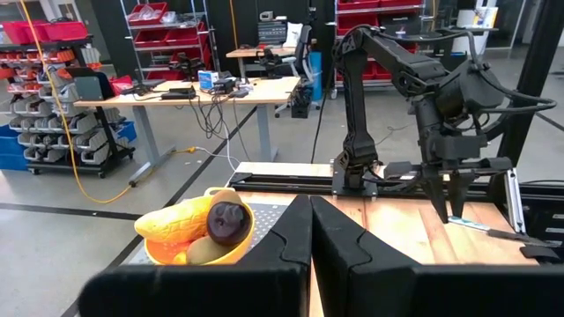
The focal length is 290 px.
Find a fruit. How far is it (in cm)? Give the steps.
Pixel: (227, 216)
Endpoints: (207, 217), (249, 217)
Span in pixels = 249 − 207 = 42 px
Physical span ≈ 5.4 cm
Distance from the camera = focal length × physical span / span in pixels = 290 × 5.4 / 42 = 37.3 cm
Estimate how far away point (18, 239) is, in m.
2.043
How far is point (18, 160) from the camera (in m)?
2.934
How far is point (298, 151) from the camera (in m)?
2.967
